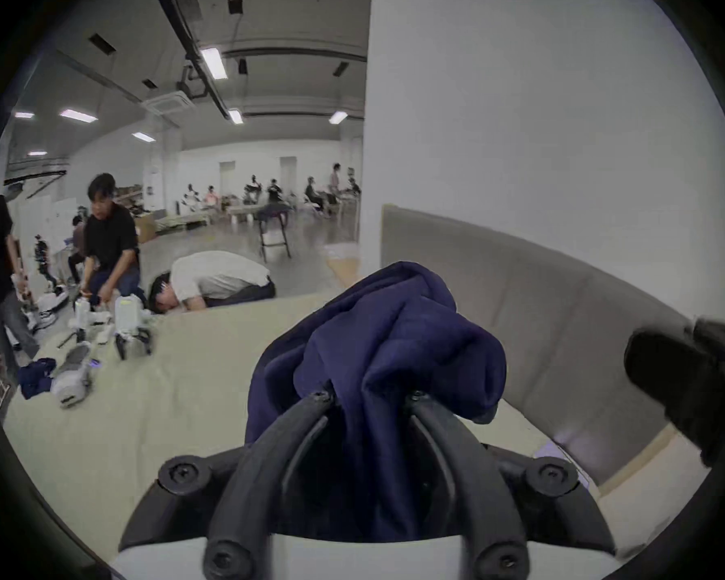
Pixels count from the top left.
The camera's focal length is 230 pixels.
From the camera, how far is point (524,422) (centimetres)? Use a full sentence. Point (524,422) sits 39.8 cm from the camera.
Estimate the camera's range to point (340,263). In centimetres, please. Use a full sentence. The depth of point (340,263) is 279.0 cm.
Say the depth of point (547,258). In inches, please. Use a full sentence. The camera sees point (547,258) at a depth of 13.9 in.
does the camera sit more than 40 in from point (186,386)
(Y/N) N
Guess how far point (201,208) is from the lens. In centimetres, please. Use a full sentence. The distance from the camera to point (201,208) is 636.0 cm.
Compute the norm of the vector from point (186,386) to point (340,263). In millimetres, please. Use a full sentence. Point (340,263) lies at a distance from point (186,386) of about 2406 mm.
